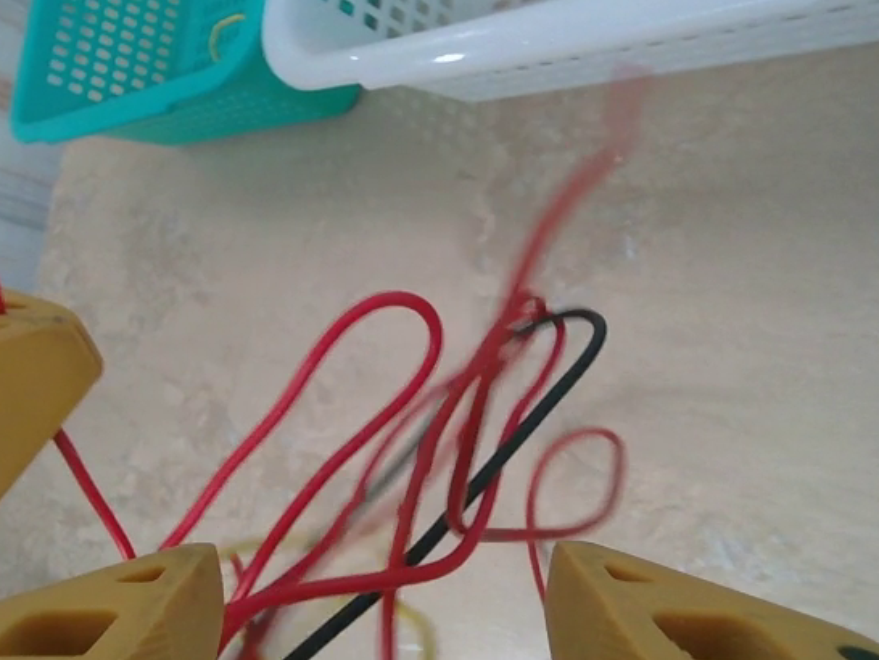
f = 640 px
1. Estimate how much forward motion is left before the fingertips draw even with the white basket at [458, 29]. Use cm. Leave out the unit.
15.9
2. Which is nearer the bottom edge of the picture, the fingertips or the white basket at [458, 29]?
the fingertips
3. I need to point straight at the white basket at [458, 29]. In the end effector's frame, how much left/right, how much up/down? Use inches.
0.9 to the right, 2.8 up
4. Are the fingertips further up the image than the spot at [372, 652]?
yes
